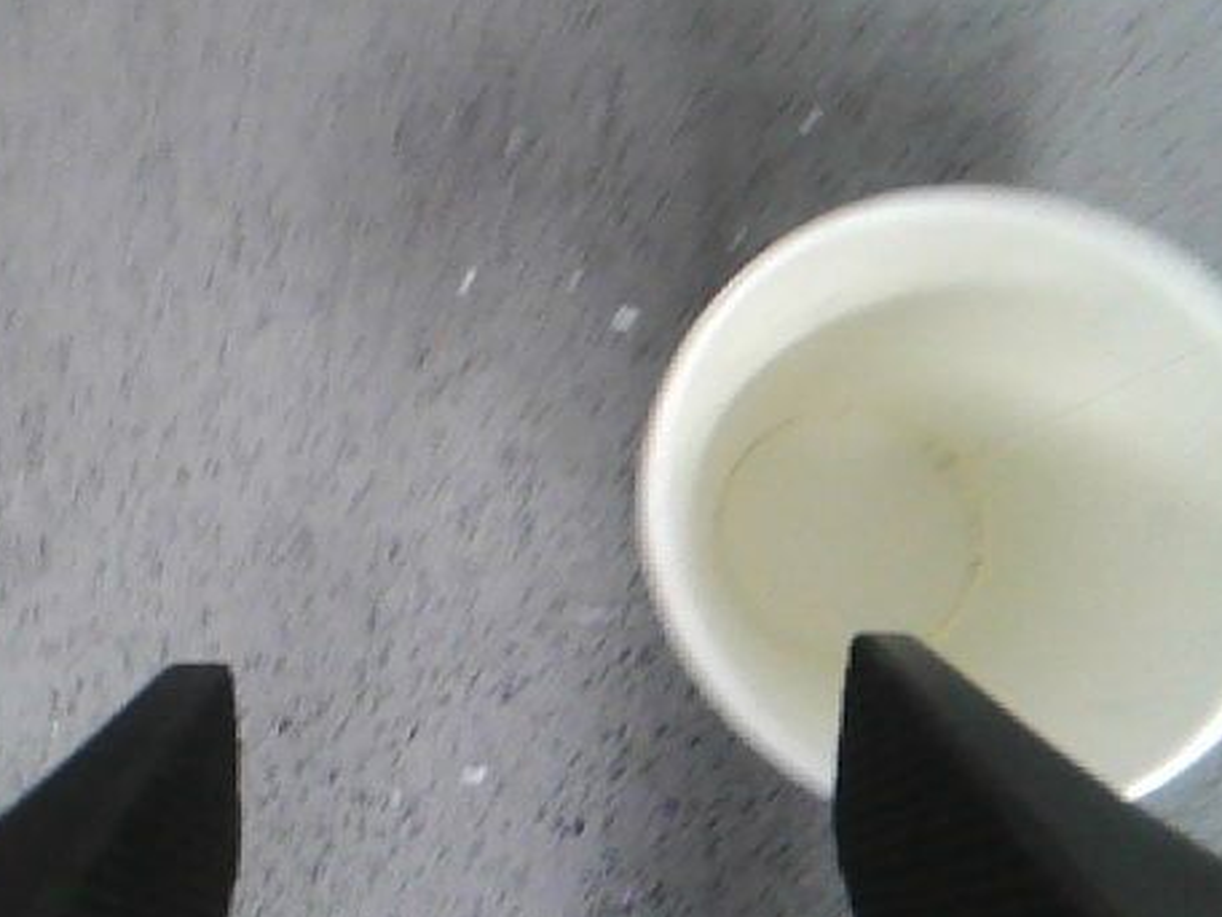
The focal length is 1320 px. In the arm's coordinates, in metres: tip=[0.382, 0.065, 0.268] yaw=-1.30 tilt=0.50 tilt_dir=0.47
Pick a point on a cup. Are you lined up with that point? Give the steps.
Cup: pixel (976, 419)
Going straight down, the gripper lands at: (605, 613)
Offset right in the image: about 0.078 m
Offset up in the image: about 0.043 m
Image right, in the arm's axes = (cos(yaw), sin(yaw)) = (cos(-1.30), sin(-1.30)) = (0.267, -0.964)
Image up, in the arm's axes = (-sin(yaw), cos(yaw)) = (0.964, 0.267)
Move = offset right * image right + offset up * image up = 0.078 * (0.267, -0.964) + 0.043 * (0.964, 0.267) = (0.062, -0.064) m
Target = tip + move = (0.382, 0.065) + (0.062, -0.064) = (0.444, 0.001) m
Distance to move = sqrt(0.062^2 + (-0.064)^2) = 0.089 m
Lined up (within 0.02 m)? 0.089 >= 0.02, so no
